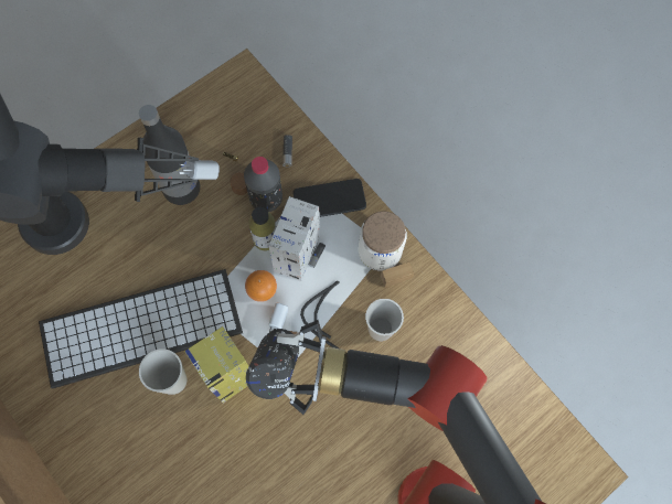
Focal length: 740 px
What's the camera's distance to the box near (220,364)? The camera sees the box near (220,364) at a depth of 3.9 feet.
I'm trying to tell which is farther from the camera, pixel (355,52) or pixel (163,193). Of pixel (355,52) and pixel (163,193), the one sitting further away is pixel (355,52).
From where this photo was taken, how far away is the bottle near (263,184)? In camera coordinates, the bottle near (263,184) has a depth of 4.5 feet.
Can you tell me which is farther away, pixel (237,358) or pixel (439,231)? Of the two, pixel (237,358) and pixel (439,231), the farther is pixel (439,231).
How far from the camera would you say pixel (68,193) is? The estimated depth of pixel (68,193) from the camera is 4.8 feet.
